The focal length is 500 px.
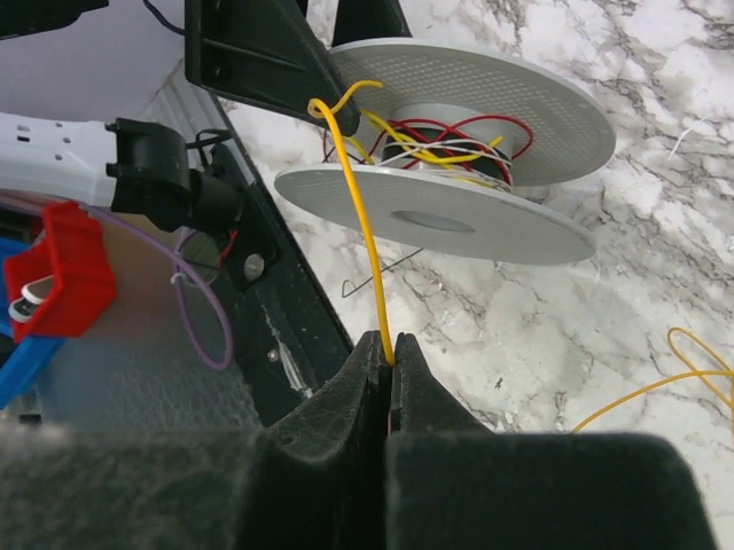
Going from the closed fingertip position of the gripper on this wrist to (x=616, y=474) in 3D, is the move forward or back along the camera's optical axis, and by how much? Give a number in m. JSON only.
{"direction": "back", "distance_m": 0.119}

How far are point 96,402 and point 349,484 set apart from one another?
747 mm

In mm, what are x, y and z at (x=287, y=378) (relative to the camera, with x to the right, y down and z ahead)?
(-77, 102, 495)

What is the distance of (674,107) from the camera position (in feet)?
1.09

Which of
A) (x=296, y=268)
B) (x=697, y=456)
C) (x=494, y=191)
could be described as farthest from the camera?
(x=296, y=268)

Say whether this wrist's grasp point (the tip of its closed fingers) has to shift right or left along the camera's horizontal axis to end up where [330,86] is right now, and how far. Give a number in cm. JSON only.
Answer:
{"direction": "left", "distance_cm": 2.5}

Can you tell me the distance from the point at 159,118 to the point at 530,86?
64.3cm

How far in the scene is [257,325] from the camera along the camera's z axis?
534 mm

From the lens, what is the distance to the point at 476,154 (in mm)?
275

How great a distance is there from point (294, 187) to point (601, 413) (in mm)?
248

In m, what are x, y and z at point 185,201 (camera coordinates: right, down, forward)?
(-0.177, -0.072, 0.504)

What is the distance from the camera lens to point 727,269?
0.29 metres

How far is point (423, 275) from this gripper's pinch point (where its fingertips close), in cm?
28.4

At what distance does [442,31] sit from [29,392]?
793 millimetres

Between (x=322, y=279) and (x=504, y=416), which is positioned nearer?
(x=504, y=416)

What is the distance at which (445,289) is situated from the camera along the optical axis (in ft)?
1.36

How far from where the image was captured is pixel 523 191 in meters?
0.39

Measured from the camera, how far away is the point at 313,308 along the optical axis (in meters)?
0.50

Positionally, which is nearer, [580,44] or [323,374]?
[580,44]

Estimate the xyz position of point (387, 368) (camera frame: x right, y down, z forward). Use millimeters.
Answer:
(5, 21, 111)

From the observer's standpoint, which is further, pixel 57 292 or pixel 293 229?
pixel 57 292

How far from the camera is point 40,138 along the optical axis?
0.44 m

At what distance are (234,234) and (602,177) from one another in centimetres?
39.5

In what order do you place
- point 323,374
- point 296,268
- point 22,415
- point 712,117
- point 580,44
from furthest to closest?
point 22,415 → point 296,268 → point 323,374 → point 580,44 → point 712,117

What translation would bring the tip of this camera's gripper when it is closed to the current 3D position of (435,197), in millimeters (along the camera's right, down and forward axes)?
(24, -57, 88)

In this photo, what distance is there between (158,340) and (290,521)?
2.117 ft

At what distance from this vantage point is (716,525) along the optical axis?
0.898ft
